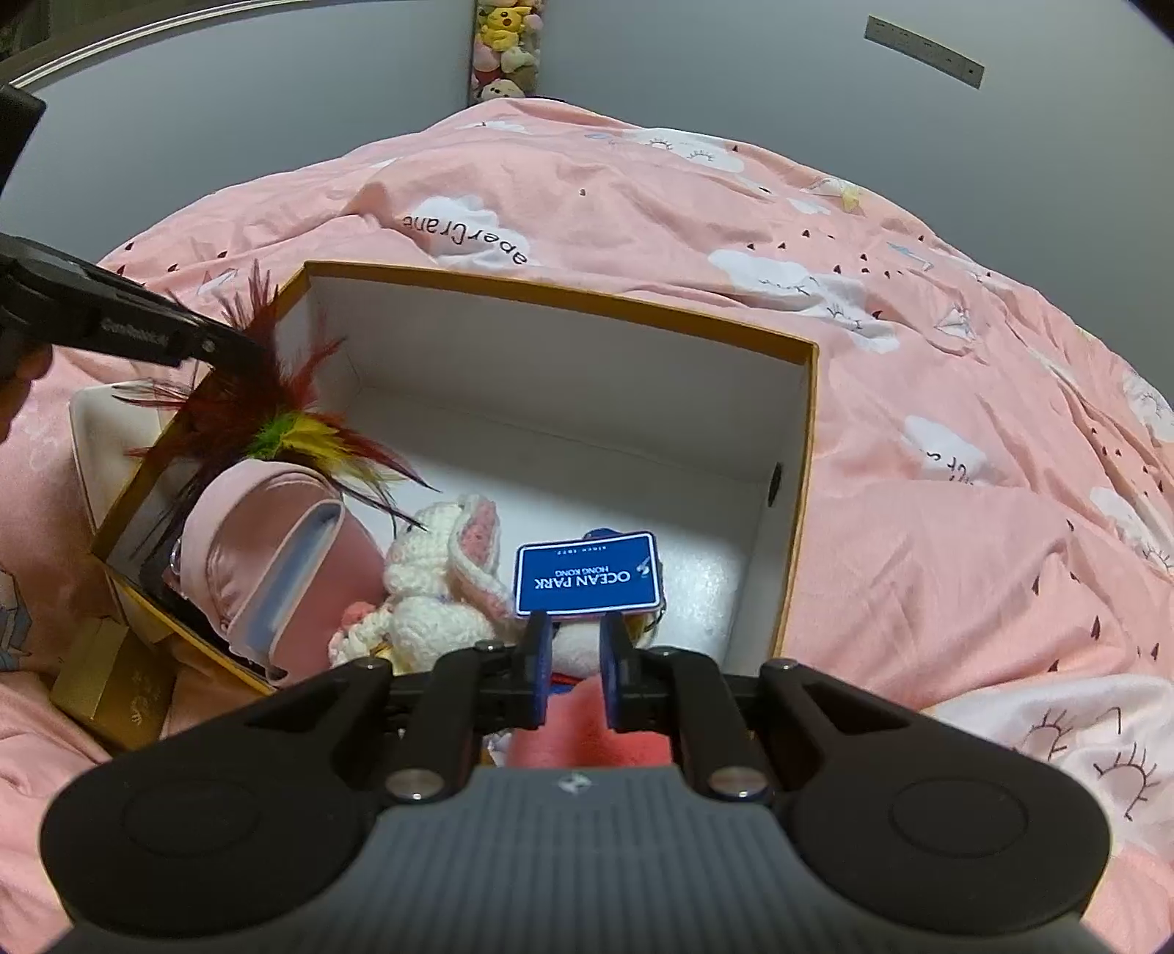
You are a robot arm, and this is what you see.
Question: If y coordinates were measured upward from the bottom edge of the photo, which of the white knitted rabbit or the feather toy would have the larger y?
Options: the feather toy | the white knitted rabbit
Answer: the feather toy

Question: If we keep only the pixel columns to the left of the blue tag at (585, 574)'s center, is the pink pouch's center kept?
Options: yes | no
Answer: yes

Question: Scanning sideways across the image, starting from which edge, left or right, would the pink pouch turn up sooner?
Options: left | right
Answer: left

Question: Packing a shelf left to right in the order shown in the photo, does the feather toy go in after or before the blue tag at (585, 574)?
Options: after | before
Answer: before

